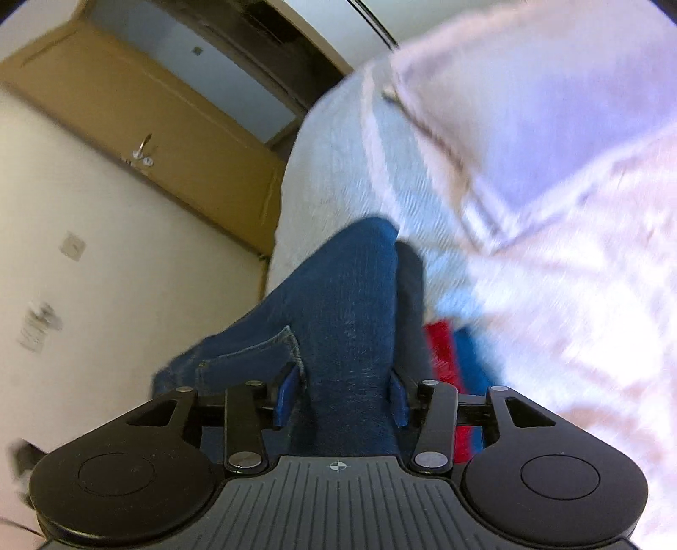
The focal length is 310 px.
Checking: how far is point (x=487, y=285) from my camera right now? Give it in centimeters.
32.4 cm
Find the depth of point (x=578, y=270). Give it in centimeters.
26.1 cm
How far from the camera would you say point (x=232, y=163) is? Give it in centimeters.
151.0 cm
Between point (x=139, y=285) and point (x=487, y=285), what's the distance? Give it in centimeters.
119.1 cm
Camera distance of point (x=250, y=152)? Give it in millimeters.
1617 mm
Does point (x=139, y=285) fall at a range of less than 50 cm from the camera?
No
